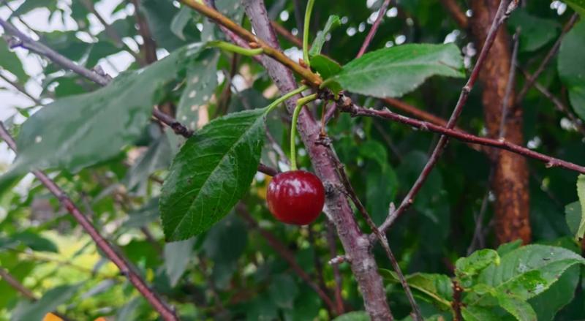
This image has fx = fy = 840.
From the lens, the cherry stem seen at <295, 128> is about 0.305 metres away.
The cherry stem seen at <295, 128> lies at a distance from the green leaf seen at <398, 69> of about 0.060 metres.
Ranking the red cherry and the green leaf seen at <398, 69> by depth, the farther comes out as the red cherry.
The real width of the red cherry is roughly 0.020 metres.
